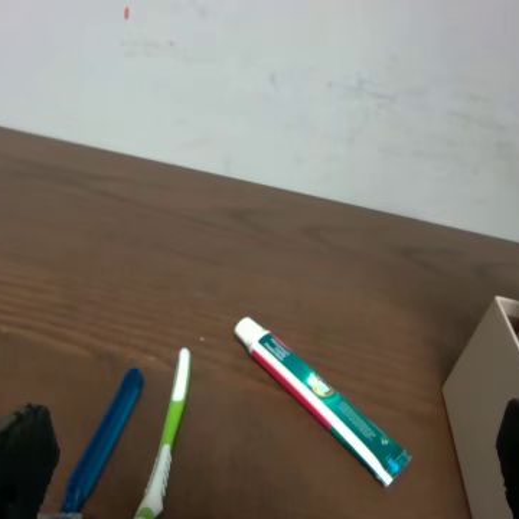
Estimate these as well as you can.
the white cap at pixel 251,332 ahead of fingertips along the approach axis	21.2cm.
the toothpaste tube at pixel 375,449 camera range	28.6cm.
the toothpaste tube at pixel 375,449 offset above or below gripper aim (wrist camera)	Down by 15.8cm.
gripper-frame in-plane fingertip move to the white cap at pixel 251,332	Left by 1.0cm, down by 12.4cm.
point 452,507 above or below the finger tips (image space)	Below.
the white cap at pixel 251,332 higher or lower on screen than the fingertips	Higher.
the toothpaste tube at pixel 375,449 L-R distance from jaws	Right by 6.8cm.
